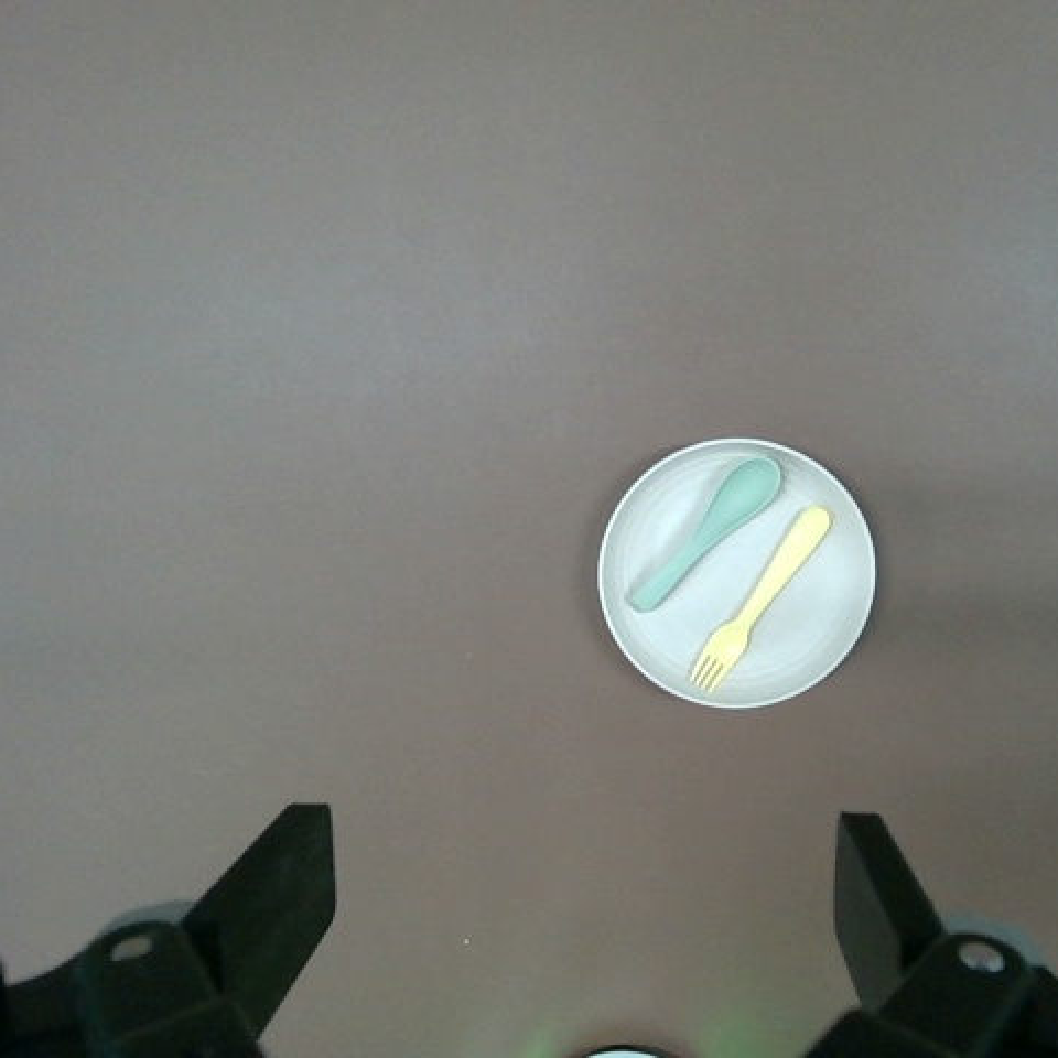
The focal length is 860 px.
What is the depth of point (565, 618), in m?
0.653
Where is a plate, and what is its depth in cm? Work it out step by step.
Position in the image: (805, 633)
Endpoints: (640, 671), (835, 476)
Size in the image = √((835 − 640)² + (671 − 476)²) = 276 px
Physical size ≈ 20.2 cm
Depth = focal length × physical size ÷ size in the image = 860 × 20.2 ÷ 276 = 62.9 cm
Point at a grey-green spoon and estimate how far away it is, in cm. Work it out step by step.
Position in the image: (748, 490)
Endpoints: (630, 606), (774, 463)
Size in the image = √((774 − 630)² + (606 − 463)²) = 203 px
Physical size ≈ 14.9 cm
Depth = focal length × physical size ÷ size in the image = 860 × 14.9 ÷ 203 = 63.1 cm
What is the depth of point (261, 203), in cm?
60.9
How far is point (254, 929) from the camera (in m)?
0.120
